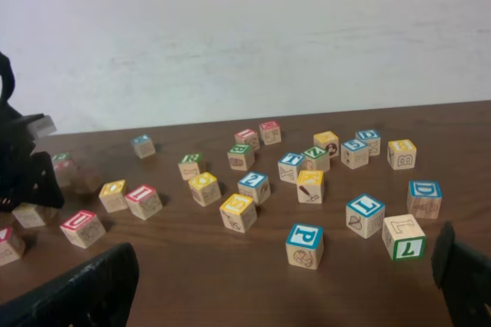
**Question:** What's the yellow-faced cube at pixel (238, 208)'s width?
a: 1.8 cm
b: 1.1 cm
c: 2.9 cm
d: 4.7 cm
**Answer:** d

